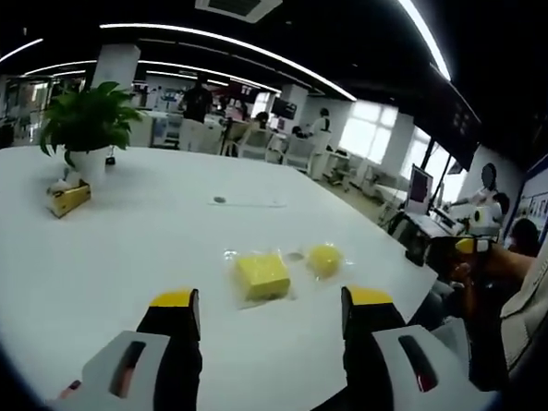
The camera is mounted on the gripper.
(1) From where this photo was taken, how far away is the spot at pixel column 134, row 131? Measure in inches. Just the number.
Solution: 88.3
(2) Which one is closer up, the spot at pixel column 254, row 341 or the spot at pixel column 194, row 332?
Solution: spot at pixel column 194, row 332
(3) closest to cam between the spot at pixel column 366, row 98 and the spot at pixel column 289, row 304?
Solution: spot at pixel column 289, row 304
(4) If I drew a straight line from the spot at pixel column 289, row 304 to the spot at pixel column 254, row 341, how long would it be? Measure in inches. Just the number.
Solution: 4.2
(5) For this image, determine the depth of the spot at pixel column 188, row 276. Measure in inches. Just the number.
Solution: 12.3
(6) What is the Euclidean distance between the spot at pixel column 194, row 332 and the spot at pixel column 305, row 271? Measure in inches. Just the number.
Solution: 15.1
